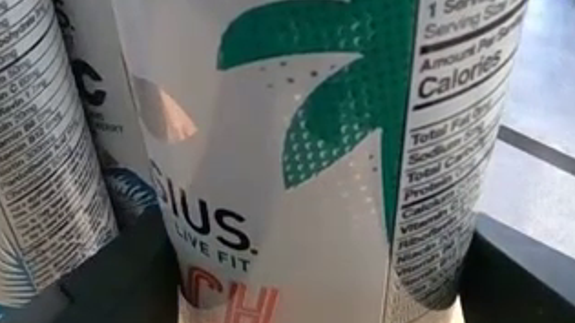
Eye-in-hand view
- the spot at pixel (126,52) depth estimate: 7 cm
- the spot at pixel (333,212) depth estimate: 7 cm
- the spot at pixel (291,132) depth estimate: 7 cm
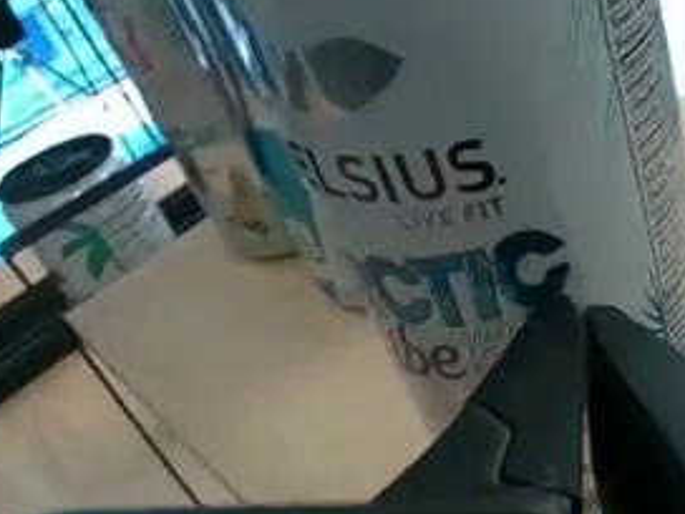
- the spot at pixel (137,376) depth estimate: 27 cm
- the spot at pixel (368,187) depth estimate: 10 cm
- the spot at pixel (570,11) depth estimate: 9 cm
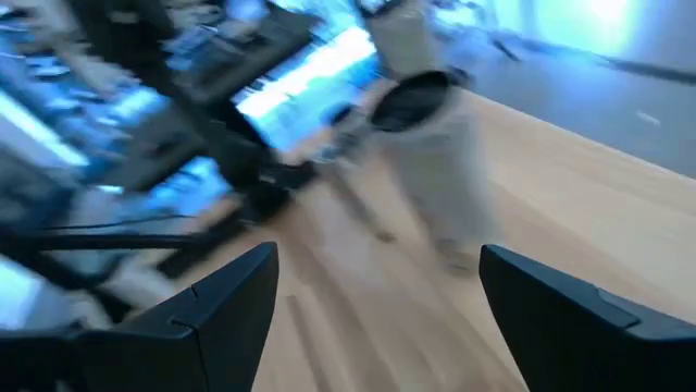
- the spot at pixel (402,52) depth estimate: 34 cm
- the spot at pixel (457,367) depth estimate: 38 cm
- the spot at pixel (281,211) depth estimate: 72 cm
